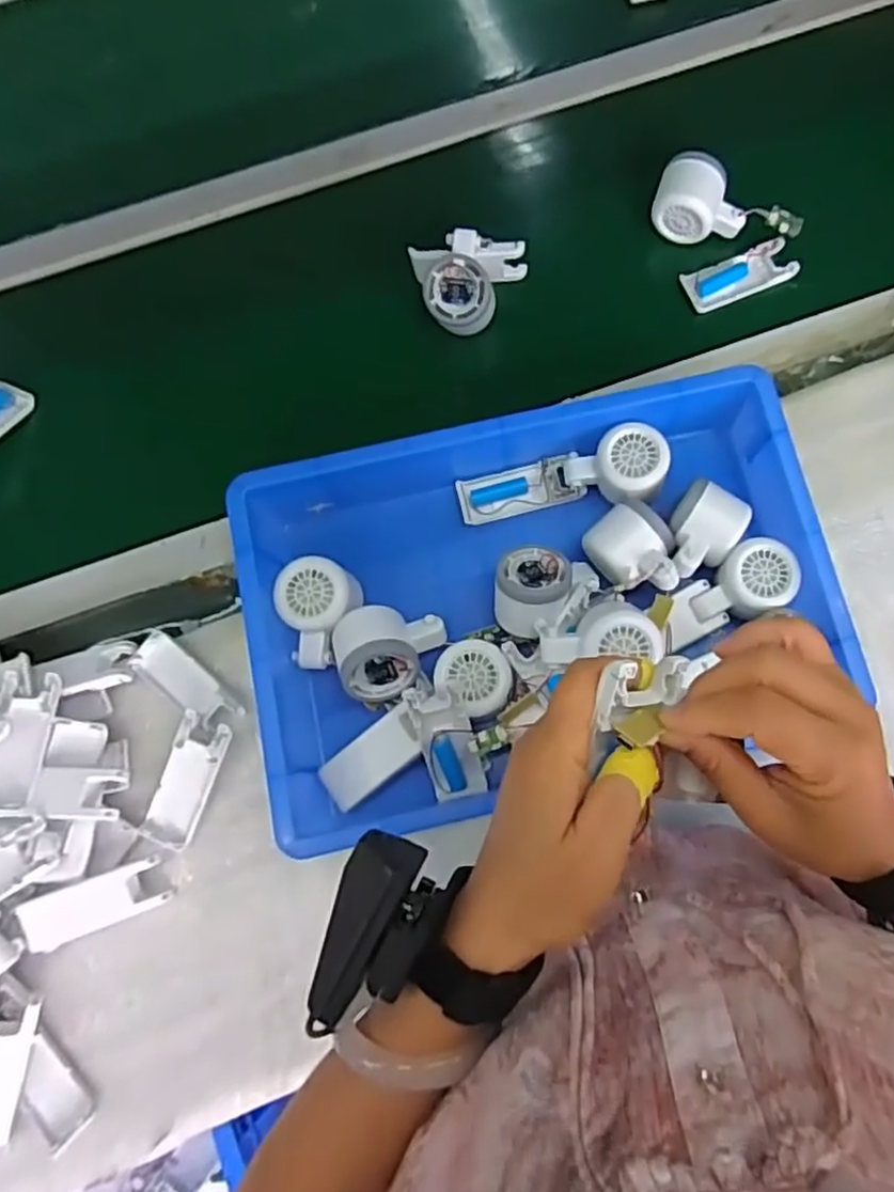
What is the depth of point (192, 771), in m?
0.56
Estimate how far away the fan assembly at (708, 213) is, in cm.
66.7
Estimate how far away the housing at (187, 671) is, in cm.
58.7
